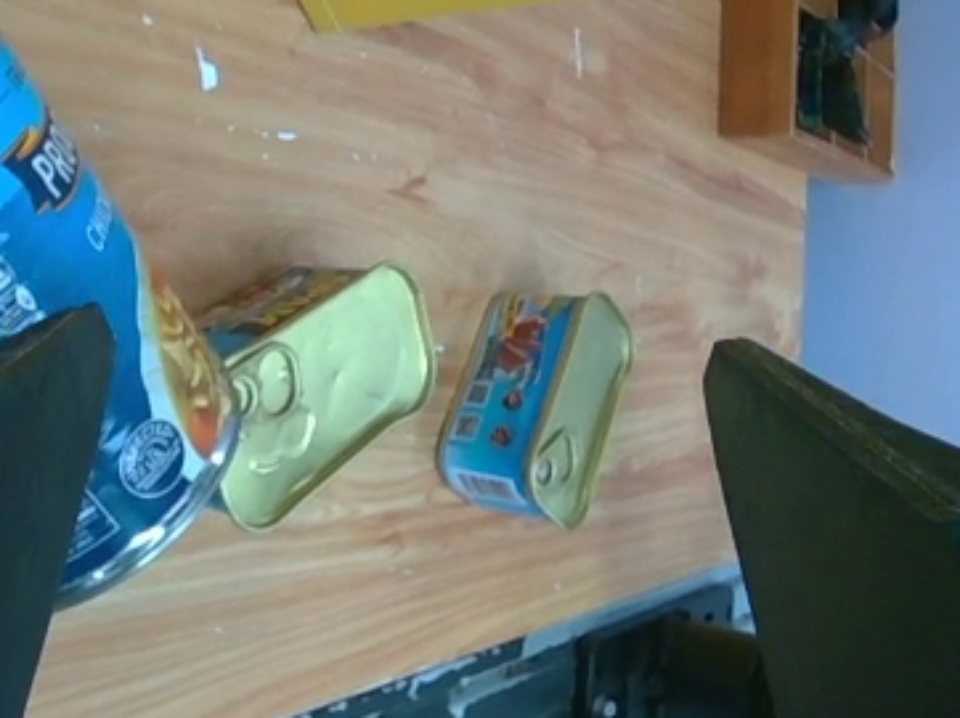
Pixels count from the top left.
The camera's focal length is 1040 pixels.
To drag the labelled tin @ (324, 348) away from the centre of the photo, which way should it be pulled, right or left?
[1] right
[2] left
[2]
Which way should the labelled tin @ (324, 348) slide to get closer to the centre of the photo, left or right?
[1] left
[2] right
[2]
